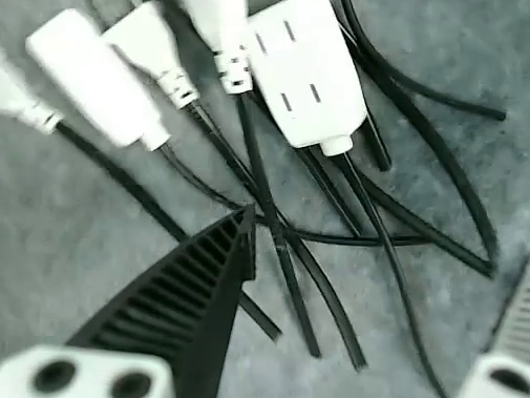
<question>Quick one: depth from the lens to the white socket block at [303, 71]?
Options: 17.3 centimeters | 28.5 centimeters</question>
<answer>17.3 centimeters</answer>
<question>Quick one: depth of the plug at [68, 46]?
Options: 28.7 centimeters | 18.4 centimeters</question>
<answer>18.4 centimeters</answer>
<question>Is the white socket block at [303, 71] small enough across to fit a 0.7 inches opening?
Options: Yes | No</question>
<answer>No</answer>
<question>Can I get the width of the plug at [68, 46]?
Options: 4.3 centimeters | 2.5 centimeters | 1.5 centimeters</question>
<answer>2.5 centimeters</answer>
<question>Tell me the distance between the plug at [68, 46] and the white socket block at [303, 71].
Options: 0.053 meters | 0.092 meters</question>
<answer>0.092 meters</answer>
